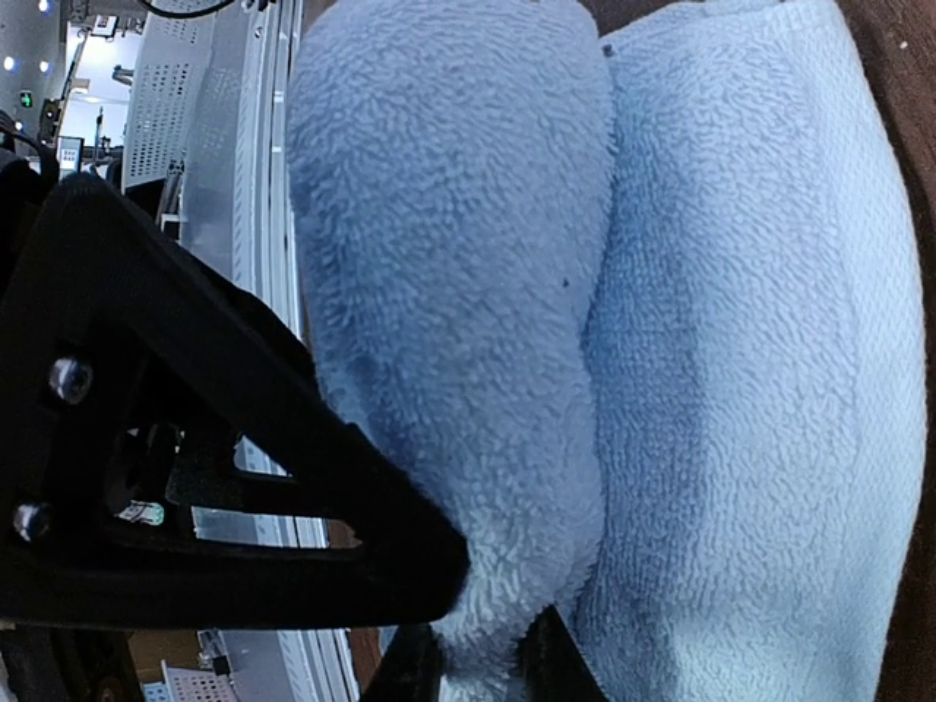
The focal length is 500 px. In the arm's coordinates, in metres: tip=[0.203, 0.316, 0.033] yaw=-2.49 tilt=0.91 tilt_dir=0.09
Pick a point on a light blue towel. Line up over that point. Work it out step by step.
Light blue towel: at (667, 354)
Spot straight below the gripper: (563, 575)
Gap right in the image ≈ 0.027 m
Gap up in the image ≈ 0.052 m
Image right, in the arm's axes = (cos(yaw), sin(yaw)) = (cos(-2.49), sin(-2.49)) = (-0.795, -0.606)
Image up, in the arm's axes = (-sin(yaw), cos(yaw)) = (0.606, -0.795)
Move = gap right × image right + gap up × image up = 0.027 × (-0.795, -0.606) + 0.052 × (0.606, -0.795) = (0.010, -0.058) m
Target = tip + move = (0.203, 0.316) + (0.010, -0.058) = (0.213, 0.258) m
Length of the move = √(0.010² + (-0.058)²) = 0.059 m
Lined up before the move (within 0.02 m)? 0.059 ≥ 0.02, so no
